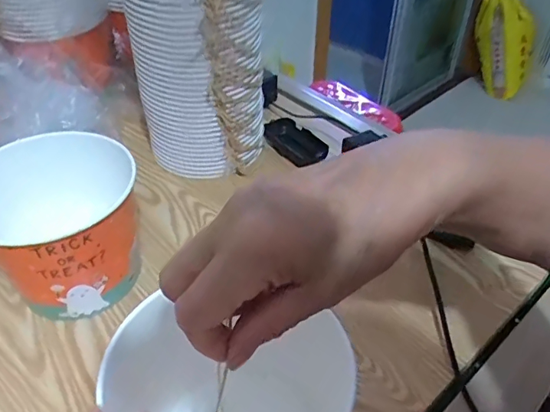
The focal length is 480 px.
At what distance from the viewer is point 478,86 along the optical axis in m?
2.45

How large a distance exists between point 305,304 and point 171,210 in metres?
0.44

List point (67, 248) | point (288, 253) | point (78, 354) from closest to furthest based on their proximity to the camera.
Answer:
point (288, 253) < point (67, 248) < point (78, 354)

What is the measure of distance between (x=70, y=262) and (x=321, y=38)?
1.55m

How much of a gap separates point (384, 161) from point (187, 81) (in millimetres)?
425

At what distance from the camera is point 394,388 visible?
441mm

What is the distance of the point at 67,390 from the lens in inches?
17.20

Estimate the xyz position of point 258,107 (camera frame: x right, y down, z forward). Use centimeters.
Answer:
(-2.3, -13.8, 66.8)

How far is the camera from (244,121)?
0.64 m

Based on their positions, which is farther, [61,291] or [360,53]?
[360,53]

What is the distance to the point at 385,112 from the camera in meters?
1.17

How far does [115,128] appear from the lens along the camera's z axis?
29.67 inches

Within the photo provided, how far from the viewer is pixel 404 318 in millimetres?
498

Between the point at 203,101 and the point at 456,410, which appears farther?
the point at 203,101

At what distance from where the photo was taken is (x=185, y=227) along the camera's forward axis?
23.52 inches

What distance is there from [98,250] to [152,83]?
0.26 m

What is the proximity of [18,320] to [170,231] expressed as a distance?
0.19 meters

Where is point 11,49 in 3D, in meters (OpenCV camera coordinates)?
(-0.401, -0.239, 0.724)

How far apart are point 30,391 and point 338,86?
3.369 ft

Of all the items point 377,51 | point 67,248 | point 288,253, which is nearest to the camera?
point 288,253

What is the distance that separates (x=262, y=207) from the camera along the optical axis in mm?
193

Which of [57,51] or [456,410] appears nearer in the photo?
[456,410]

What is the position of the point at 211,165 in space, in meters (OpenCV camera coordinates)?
(-0.089, -0.057, 0.670)
